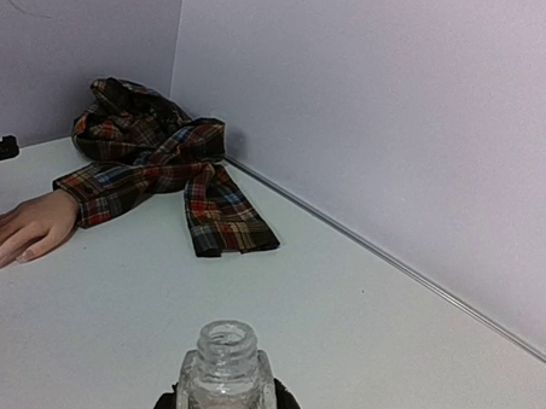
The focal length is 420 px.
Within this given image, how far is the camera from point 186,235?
61.0 centimetres

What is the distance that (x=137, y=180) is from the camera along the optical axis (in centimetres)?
63.0

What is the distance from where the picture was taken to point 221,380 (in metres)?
0.08

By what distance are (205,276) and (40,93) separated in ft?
1.68

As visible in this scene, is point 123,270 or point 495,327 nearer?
point 123,270

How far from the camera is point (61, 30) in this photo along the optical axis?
0.68 metres

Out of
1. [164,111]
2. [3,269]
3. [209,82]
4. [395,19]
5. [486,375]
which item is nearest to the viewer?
[3,269]

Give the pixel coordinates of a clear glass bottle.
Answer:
(226, 389)

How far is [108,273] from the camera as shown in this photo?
50.5 cm

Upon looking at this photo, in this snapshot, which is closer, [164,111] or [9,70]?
[9,70]

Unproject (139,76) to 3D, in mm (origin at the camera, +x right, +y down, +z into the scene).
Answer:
(-301, -294, 886)

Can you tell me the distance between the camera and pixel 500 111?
53.4 centimetres

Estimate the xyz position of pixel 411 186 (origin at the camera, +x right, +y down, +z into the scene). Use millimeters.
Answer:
(227, -29, 659)

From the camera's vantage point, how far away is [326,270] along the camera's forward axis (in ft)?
2.03

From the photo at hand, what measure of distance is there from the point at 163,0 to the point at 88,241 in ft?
1.92

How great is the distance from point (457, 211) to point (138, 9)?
73.9cm

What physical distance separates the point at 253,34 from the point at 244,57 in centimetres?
5.2

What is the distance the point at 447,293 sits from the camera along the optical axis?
0.65m
